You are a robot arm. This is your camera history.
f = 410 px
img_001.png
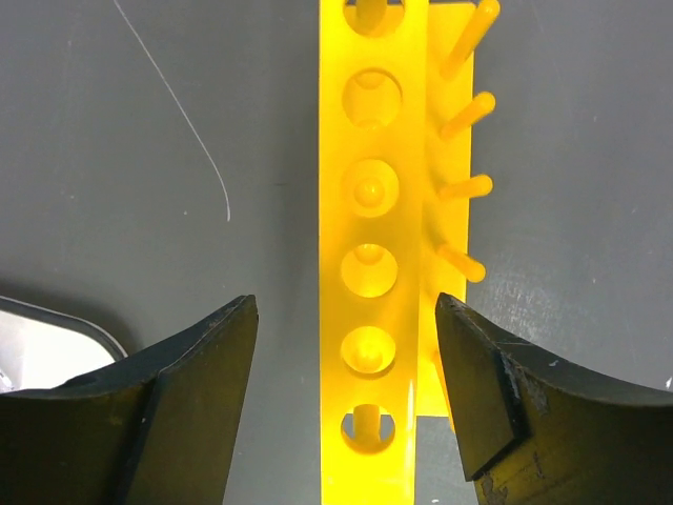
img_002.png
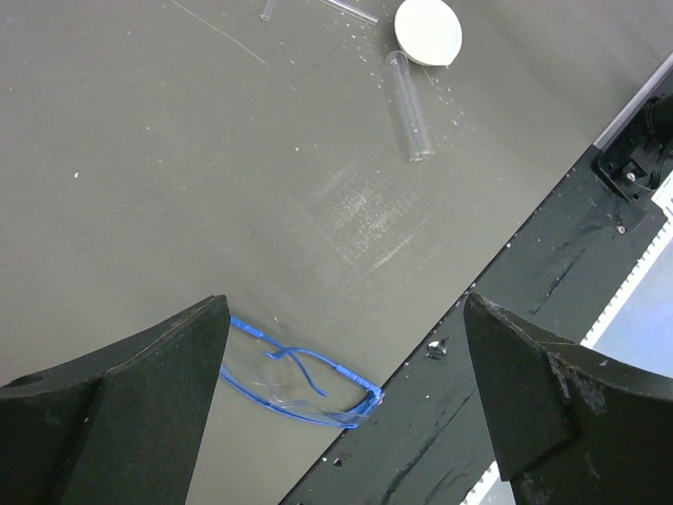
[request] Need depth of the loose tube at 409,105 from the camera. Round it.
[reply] 38 centimetres
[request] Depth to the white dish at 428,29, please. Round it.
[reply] 37 centimetres
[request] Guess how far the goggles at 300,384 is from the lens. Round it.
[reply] 32 centimetres
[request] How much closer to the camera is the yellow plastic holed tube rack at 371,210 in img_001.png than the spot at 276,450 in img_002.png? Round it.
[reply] 16 centimetres
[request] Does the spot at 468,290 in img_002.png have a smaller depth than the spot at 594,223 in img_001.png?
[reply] no
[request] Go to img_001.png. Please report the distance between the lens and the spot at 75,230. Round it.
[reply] 25 centimetres
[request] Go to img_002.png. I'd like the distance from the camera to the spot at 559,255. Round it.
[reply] 39 centimetres
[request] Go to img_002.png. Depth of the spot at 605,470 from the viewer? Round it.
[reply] 7 centimetres
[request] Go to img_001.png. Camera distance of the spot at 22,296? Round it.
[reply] 26 centimetres
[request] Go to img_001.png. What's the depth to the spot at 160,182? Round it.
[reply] 25 centimetres
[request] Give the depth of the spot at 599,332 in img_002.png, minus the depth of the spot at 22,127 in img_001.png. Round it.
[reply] 14 centimetres
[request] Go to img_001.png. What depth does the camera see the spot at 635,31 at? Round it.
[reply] 22 centimetres
